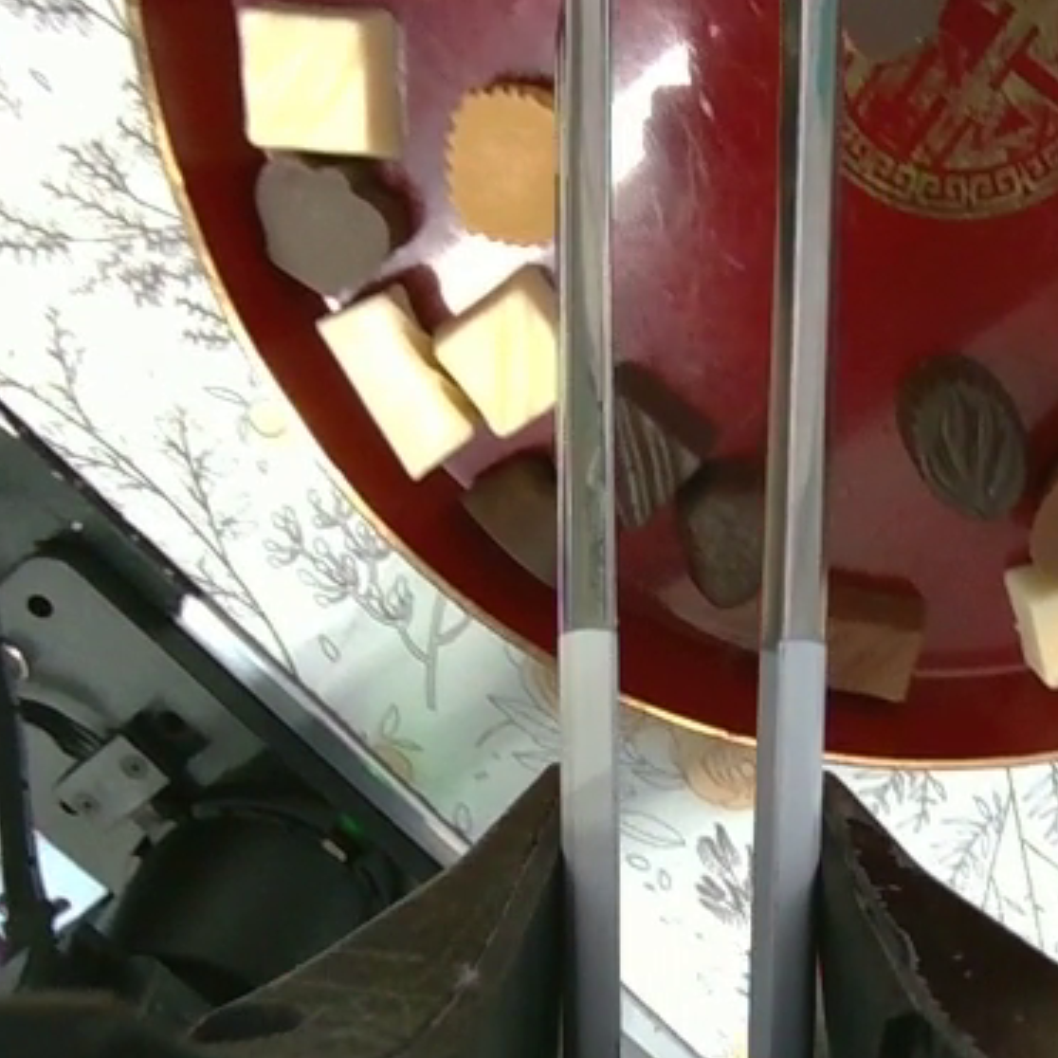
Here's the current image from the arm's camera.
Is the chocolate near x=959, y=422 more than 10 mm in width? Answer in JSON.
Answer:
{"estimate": true}
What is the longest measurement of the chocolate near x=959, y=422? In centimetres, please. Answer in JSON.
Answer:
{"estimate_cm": 3.5}
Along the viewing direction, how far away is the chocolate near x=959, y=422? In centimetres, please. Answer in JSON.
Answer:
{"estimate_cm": 25.1}
